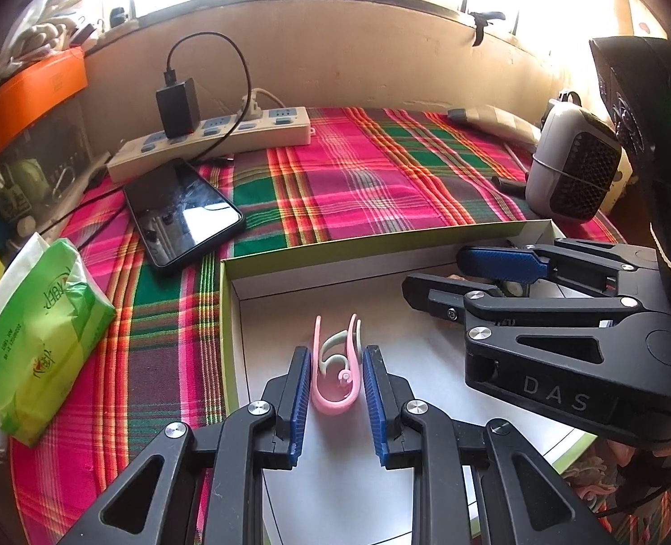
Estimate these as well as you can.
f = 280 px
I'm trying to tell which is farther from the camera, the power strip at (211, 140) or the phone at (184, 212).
The power strip
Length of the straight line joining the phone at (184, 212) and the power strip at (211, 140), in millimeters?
Roughly 115 mm
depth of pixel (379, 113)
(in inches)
Roughly 15.0 in
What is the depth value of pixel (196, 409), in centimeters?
Roughly 11.4 cm
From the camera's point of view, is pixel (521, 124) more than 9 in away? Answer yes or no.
Yes
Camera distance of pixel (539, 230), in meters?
Roughly 0.178 m
